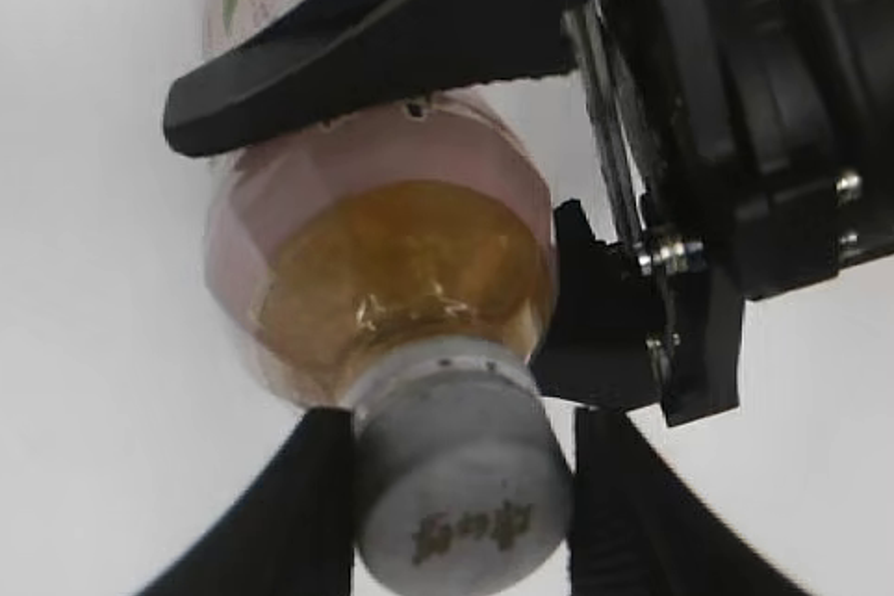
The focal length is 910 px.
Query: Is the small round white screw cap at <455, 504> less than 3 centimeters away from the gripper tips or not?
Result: Yes.
